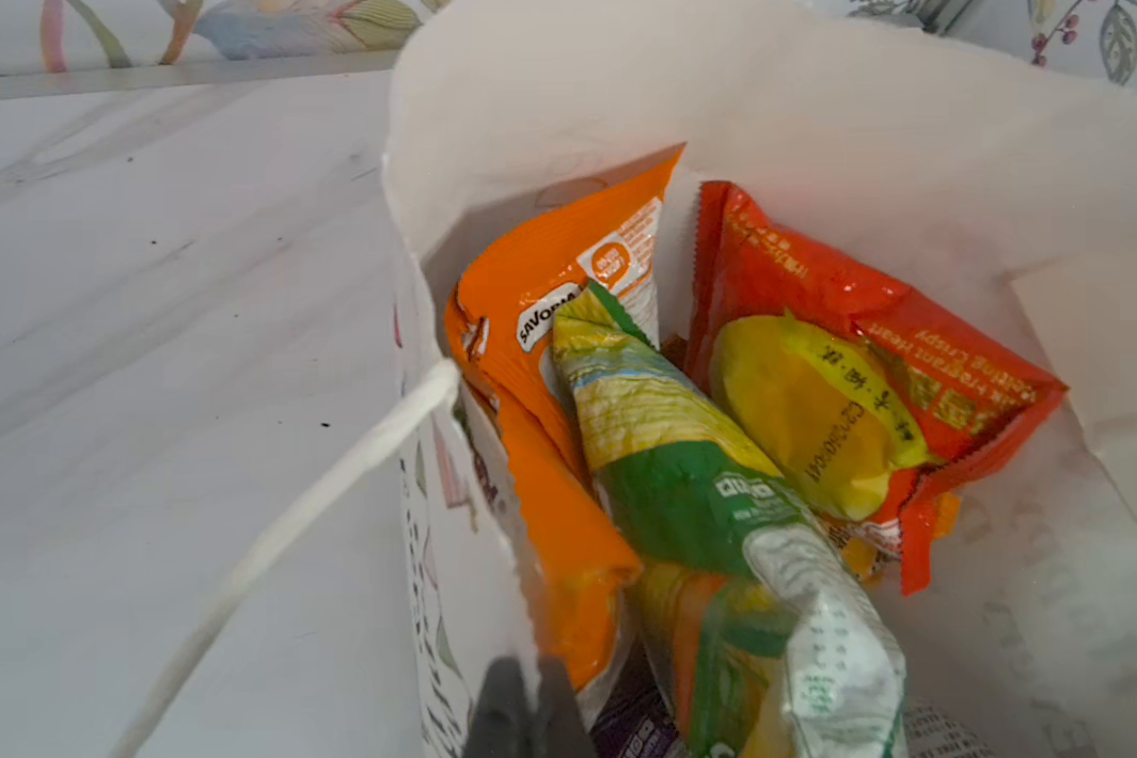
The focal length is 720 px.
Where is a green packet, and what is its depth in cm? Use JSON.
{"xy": [770, 647], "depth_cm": 11.9}
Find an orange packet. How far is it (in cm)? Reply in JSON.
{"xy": [977, 394], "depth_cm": 15.8}
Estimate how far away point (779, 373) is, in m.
0.18
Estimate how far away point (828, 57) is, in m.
0.17
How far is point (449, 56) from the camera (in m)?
0.14
